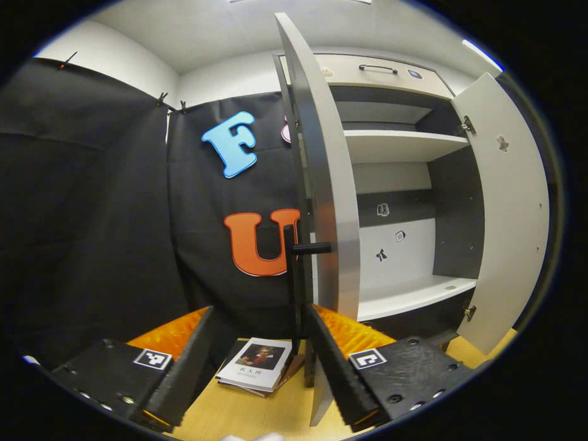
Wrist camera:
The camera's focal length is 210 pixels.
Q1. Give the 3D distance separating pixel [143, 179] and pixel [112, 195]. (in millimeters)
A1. Roughly 158mm.

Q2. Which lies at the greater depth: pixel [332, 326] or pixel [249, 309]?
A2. Pixel [249, 309].

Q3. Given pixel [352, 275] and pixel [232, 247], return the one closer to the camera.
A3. Pixel [352, 275].

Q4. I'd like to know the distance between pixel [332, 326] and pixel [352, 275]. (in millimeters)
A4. Roughly 47mm.

